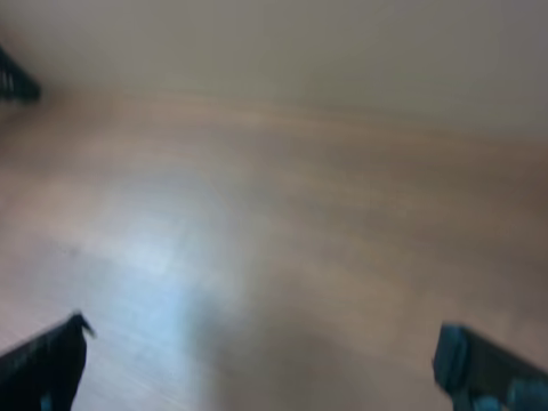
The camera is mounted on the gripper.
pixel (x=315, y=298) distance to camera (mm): 469
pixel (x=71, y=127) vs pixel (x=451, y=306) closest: pixel (x=451, y=306)
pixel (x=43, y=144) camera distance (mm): 785
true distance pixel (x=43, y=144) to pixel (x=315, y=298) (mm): 682
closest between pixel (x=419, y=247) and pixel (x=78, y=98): pixel (x=419, y=247)
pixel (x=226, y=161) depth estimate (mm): 642
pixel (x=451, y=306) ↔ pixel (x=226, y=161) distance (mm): 406
